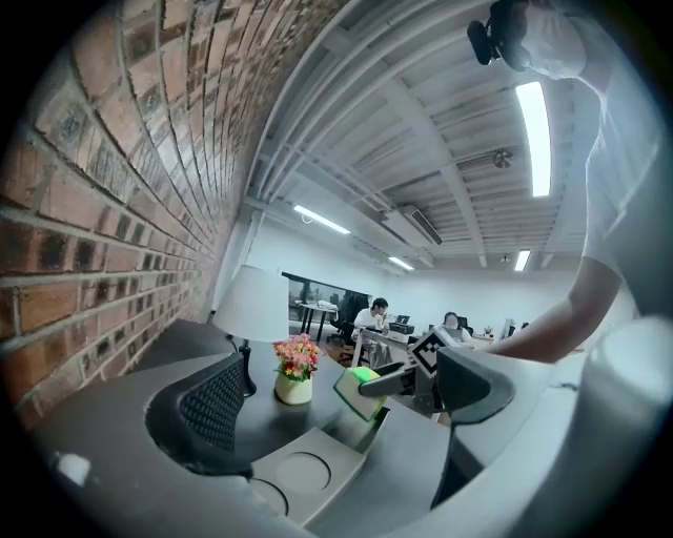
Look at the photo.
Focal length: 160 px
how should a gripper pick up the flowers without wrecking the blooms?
grip the pot gently, not the petals
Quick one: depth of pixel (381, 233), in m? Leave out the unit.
3.70
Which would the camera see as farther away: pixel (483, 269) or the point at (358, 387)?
pixel (483, 269)
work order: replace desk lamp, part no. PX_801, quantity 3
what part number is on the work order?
PX_801
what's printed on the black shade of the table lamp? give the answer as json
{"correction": "the lamp shade is white, not black, and no print is visible on it"}
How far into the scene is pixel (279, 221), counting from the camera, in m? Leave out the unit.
3.31
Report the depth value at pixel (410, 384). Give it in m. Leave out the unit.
0.22
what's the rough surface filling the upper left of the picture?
a brick wall
